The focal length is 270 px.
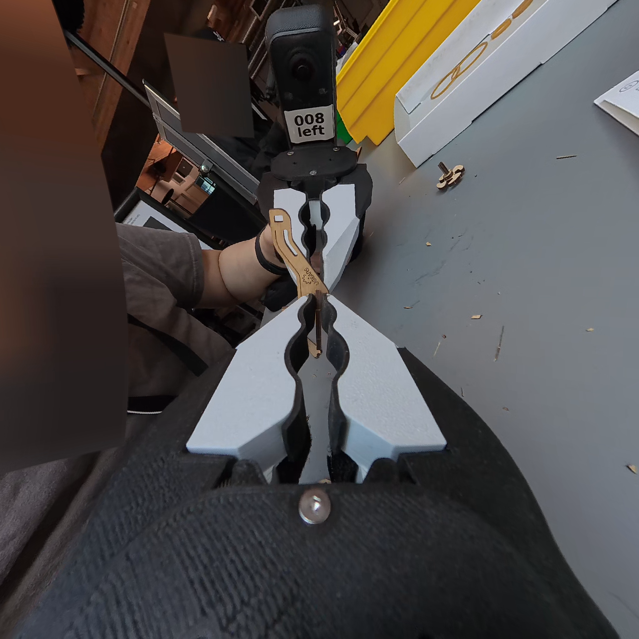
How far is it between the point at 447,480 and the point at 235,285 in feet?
1.399

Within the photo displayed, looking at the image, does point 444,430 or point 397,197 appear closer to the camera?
point 444,430

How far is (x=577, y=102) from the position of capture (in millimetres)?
164

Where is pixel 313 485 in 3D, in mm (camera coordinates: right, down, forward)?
(-1, 33, 54)

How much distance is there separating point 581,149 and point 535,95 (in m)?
0.093

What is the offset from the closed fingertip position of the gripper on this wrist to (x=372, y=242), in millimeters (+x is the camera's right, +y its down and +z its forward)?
(56, -65, 119)

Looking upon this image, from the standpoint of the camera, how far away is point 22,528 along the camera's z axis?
0.595ft

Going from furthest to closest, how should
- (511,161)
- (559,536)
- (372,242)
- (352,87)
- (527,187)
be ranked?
(352,87) > (372,242) > (511,161) > (527,187) > (559,536)

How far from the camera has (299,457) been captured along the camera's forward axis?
0.597ft

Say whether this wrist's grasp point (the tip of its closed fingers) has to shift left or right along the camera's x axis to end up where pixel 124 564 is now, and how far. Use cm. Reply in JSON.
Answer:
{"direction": "left", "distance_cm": 3.0}

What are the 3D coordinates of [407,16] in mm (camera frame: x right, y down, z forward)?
(108, -371, 328)

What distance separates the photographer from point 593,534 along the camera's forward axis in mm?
76

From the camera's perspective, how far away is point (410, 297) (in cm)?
18.6

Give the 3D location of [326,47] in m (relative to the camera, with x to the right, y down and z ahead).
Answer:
(0.005, -0.174, 0.171)

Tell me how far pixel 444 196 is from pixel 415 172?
0.264 ft

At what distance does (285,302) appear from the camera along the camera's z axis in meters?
0.367

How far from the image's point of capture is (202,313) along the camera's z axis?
2.585 meters

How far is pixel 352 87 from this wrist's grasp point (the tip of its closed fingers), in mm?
383

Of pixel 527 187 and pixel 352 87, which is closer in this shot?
pixel 527 187

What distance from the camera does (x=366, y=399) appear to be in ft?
0.250

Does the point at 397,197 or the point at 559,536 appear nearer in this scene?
the point at 559,536

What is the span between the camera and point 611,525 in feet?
0.244

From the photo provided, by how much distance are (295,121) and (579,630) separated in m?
0.279

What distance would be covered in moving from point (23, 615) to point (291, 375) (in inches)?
10.27

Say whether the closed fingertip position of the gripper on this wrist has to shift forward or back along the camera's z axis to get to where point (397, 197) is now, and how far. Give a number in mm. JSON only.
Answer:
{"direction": "forward", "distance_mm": 130}

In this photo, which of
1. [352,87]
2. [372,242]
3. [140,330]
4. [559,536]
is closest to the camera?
[559,536]
